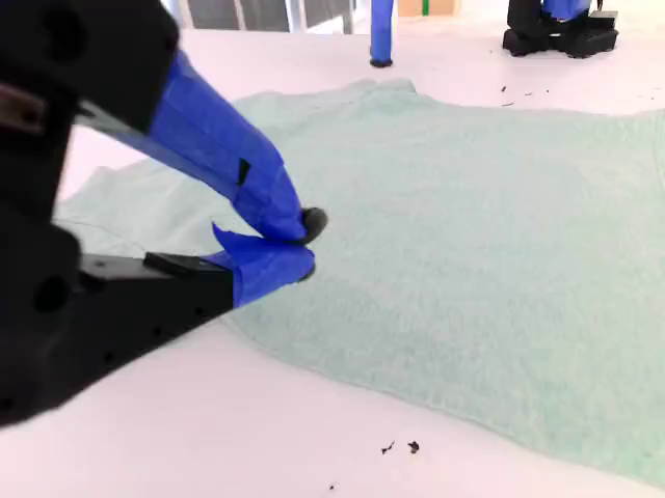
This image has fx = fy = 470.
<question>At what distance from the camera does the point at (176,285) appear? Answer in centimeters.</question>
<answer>9.7 cm</answer>
